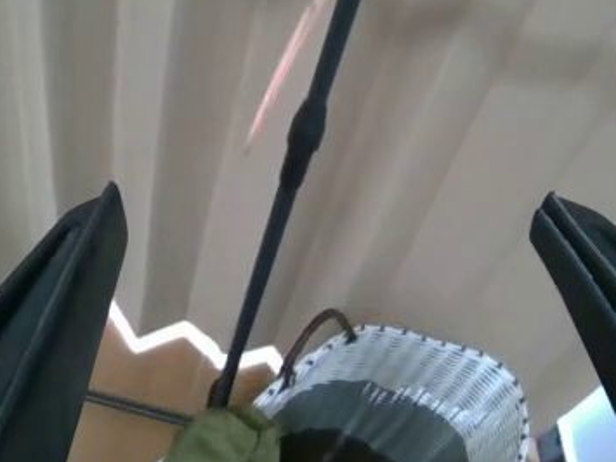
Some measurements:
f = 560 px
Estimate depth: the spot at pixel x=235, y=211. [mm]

1018 millimetres from the camera.

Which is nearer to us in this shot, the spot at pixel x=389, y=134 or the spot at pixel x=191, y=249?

The spot at pixel x=389, y=134 is nearer.

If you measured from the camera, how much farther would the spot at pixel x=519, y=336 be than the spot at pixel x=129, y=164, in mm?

It's 218 millimetres farther away.

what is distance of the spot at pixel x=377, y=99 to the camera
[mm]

That's 845 millimetres.

